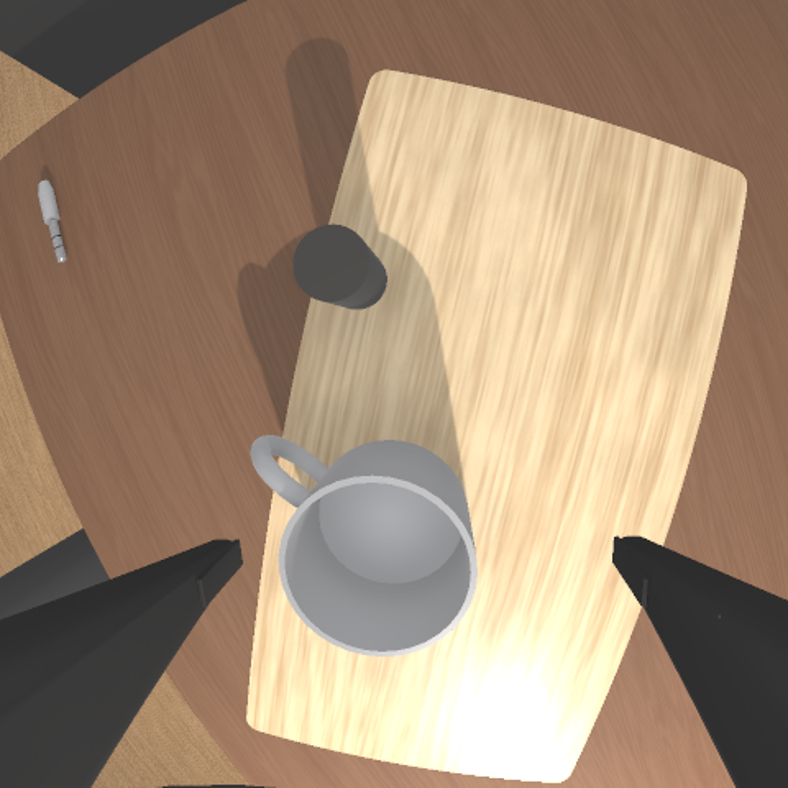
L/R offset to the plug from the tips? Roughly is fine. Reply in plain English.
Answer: It comes to 10 inches to the left.
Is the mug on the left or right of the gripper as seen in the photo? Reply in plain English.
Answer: It's left for the mug.
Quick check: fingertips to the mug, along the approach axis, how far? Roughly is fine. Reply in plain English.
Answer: Approximately 6 inches.
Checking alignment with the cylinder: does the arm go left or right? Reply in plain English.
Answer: Should be left.
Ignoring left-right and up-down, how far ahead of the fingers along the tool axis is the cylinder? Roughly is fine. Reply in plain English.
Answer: Still 3 inches.
